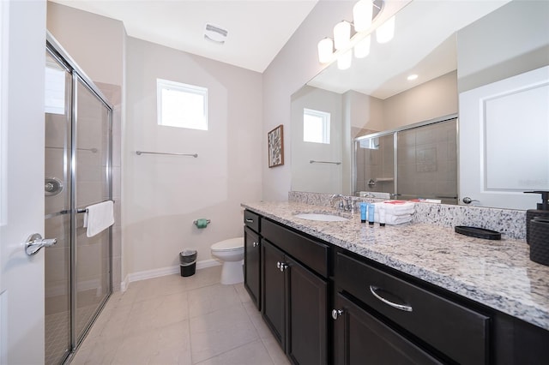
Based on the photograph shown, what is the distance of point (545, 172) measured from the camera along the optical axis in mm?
642

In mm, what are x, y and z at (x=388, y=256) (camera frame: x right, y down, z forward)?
(313, 204, 527)

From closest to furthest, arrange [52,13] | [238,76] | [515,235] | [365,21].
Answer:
[515,235] < [365,21] < [52,13] < [238,76]

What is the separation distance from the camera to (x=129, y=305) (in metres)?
1.69

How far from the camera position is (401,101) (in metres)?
1.10

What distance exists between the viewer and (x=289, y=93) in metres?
2.10

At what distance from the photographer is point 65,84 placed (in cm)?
127

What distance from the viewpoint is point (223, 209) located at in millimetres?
2561

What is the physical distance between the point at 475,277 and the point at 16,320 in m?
1.26

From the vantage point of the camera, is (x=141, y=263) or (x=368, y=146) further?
(x=141, y=263)

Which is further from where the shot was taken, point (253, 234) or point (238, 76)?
point (238, 76)

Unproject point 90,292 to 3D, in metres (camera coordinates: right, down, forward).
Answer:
(-1.47, 0.88, 1.53)

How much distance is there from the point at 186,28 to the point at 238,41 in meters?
0.53

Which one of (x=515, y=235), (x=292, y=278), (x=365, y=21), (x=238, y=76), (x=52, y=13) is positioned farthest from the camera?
(x=238, y=76)

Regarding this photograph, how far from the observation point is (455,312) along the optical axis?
408 millimetres

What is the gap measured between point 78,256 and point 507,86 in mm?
2553

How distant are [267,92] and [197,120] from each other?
1.00 meters

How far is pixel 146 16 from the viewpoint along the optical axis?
1.85 meters

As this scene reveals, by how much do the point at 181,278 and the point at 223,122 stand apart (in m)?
1.97

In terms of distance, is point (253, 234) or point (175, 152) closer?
point (253, 234)

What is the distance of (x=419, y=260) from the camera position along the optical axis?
1.62 feet

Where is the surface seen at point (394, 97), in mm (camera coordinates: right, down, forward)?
(704, -502, 1129)

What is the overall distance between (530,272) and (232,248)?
1.93 m
